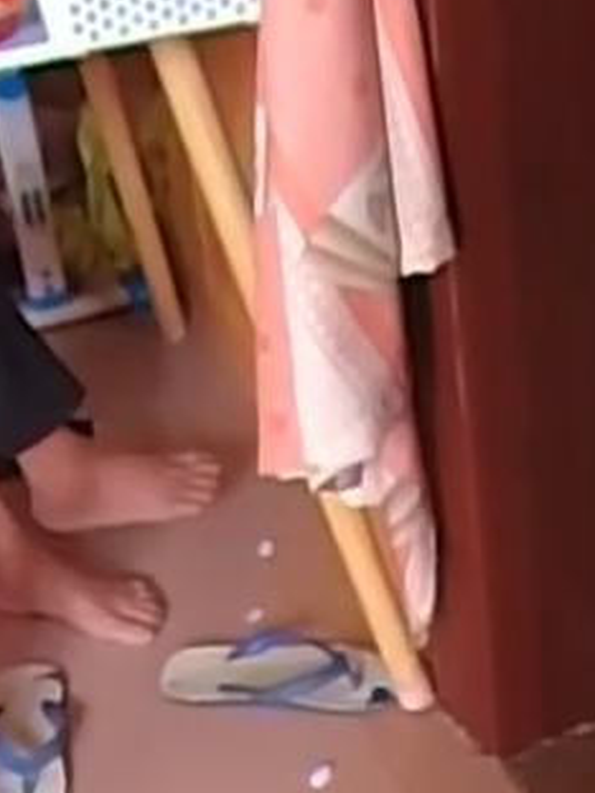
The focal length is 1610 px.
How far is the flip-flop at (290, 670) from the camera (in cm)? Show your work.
Edges: (162, 664), (389, 678)
Actual size ≈ 23.5 cm
Size in pixels = √((389 - 162)² + (678 - 664)²) = 227 px
Distance from the camera = focal length × actual size / size in pixels = 1610 × 23.5 / 227 = 166.7 cm
